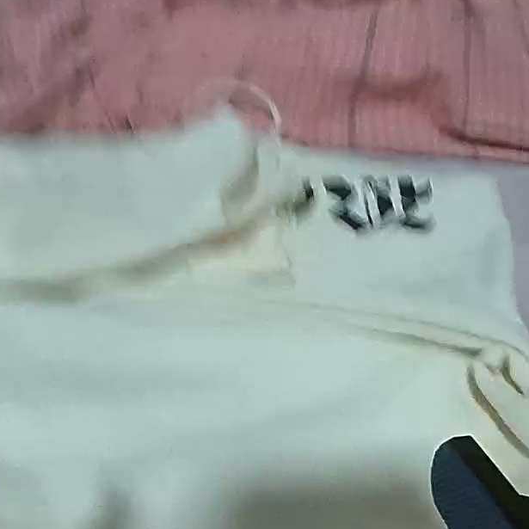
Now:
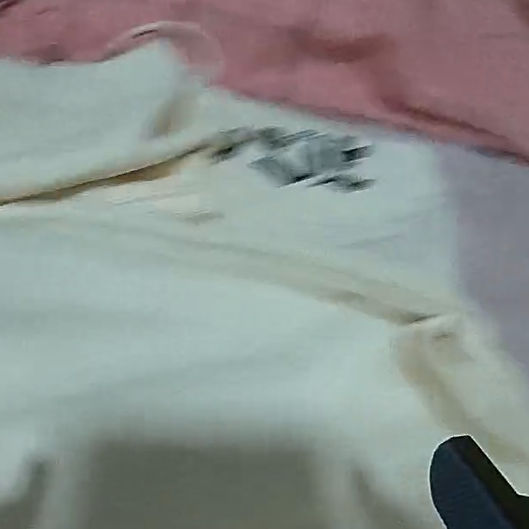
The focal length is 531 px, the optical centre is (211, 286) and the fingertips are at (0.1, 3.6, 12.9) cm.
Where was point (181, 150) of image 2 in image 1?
[254, 212]
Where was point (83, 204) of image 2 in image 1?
[171, 274]
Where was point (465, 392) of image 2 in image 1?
[515, 420]
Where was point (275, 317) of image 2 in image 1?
[348, 364]
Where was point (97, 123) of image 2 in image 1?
[176, 195]
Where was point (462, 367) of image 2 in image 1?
[513, 397]
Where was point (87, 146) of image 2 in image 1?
[169, 219]
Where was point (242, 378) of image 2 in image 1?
[318, 423]
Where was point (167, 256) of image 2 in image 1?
[246, 318]
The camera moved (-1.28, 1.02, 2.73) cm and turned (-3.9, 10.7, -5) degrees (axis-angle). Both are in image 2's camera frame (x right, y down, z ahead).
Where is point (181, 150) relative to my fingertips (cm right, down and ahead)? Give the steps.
In image 1: (254, 212)
Lens distortion: too large to triangulate
Depth ≈ 31.2 cm
Right of the camera ≈ -1.8 cm
Down from the camera ≈ -8.2 cm
From the fingertips = (right, down, depth) - fingertips = (-1.8, -8.2, 31.2) - (0.1, 3.6, 12.9) = (-1.9, -11.8, 18.3) cm
Between the fingers? no
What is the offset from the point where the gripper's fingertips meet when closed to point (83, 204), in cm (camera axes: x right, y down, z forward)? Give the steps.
In image 1: (171, 274)
Lens distortion: too large to triangulate
Depth ≈ 26.9 cm
Right of the camera ≈ -6.6 cm
Down from the camera ≈ -4.3 cm
From the fingertips = (right, down, depth) - fingertips = (-6.6, -4.3, 26.9) - (0.1, 3.6, 12.9) = (-6.7, -7.9, 14.0) cm
Between the fingers? no
